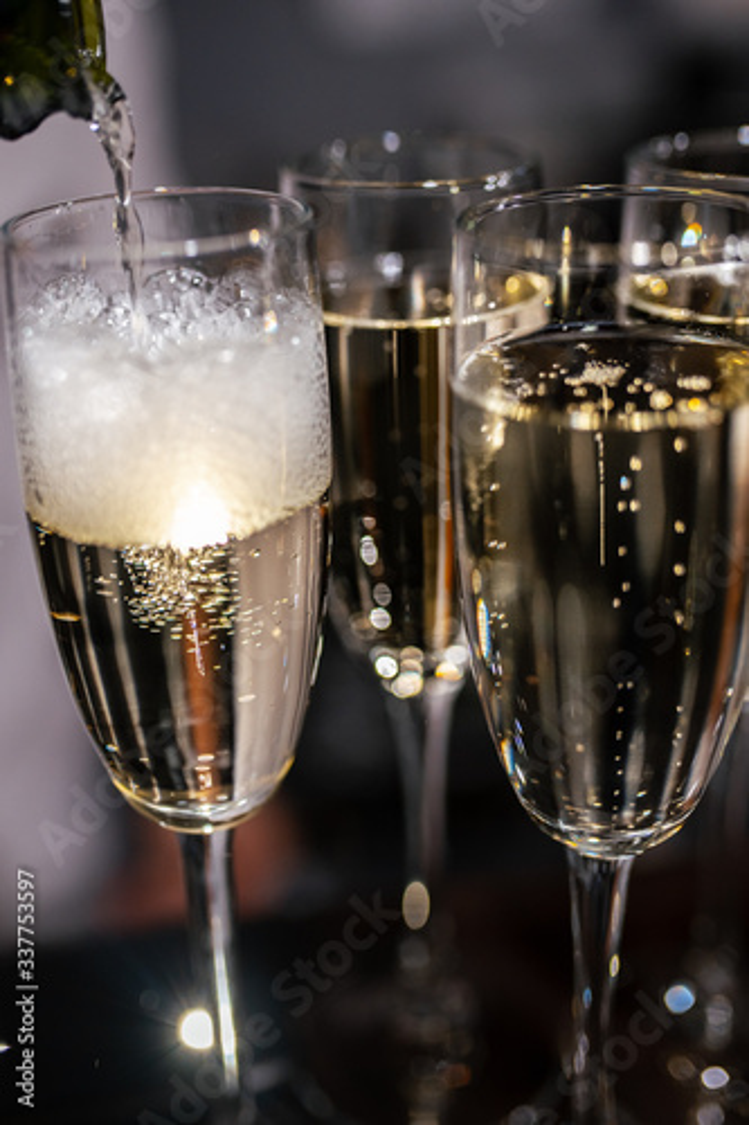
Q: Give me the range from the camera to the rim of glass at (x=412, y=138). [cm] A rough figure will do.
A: Maybe 52cm.
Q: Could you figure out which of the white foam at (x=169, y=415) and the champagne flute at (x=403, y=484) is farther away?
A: That would be the champagne flute.
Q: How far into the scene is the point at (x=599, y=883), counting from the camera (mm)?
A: The depth is 436mm.
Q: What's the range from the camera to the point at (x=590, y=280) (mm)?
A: Looks like 411mm.
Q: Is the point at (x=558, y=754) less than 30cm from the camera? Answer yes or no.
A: no
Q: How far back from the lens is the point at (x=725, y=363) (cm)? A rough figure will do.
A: It's about 39cm away.
